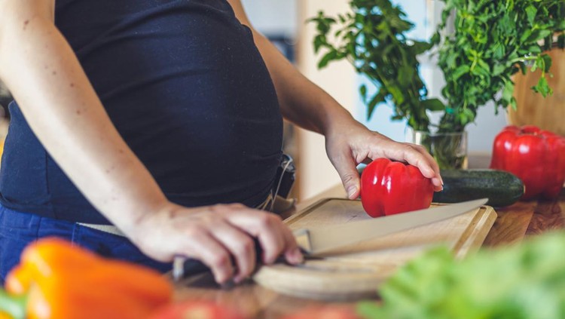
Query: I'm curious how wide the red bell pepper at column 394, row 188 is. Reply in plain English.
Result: 8.7 centimetres
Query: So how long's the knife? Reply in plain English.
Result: 31.4 centimetres, roughly.
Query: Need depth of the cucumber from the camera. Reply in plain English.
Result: 132.9 centimetres from the camera.
